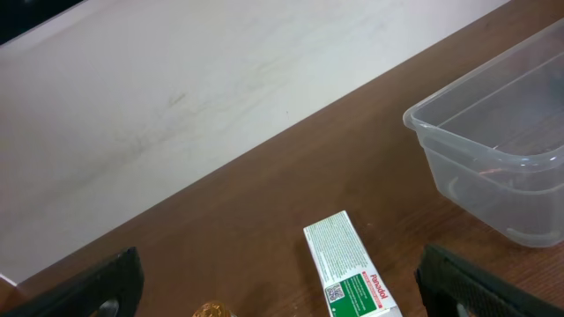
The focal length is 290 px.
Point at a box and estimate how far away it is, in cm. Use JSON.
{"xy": [359, 298], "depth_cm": 22.6}
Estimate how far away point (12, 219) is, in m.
0.578
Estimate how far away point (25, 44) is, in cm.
47.4
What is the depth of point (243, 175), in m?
0.554
